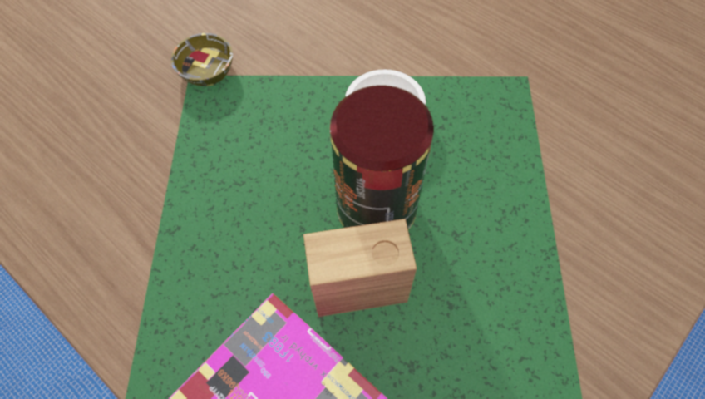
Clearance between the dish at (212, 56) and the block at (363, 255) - 20 cm
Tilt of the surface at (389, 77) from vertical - 12°
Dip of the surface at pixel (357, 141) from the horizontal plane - 0°
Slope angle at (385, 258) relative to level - 0°
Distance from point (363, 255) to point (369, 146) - 7 cm
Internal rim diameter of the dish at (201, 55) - 5 cm
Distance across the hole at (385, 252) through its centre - 2 cm
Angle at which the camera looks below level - 63°
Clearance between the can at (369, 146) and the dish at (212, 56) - 16 cm
